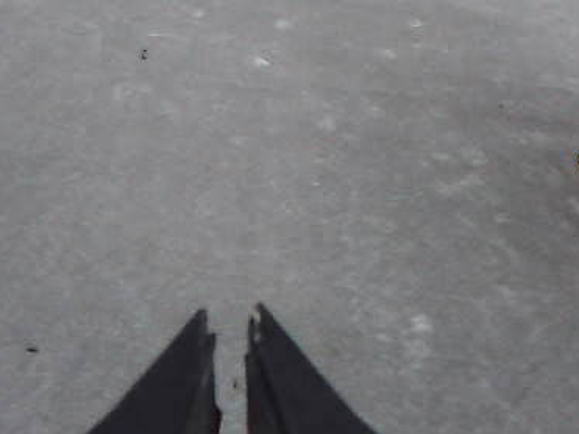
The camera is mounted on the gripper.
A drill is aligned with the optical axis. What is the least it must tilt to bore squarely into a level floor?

Roughly 53 degrees.

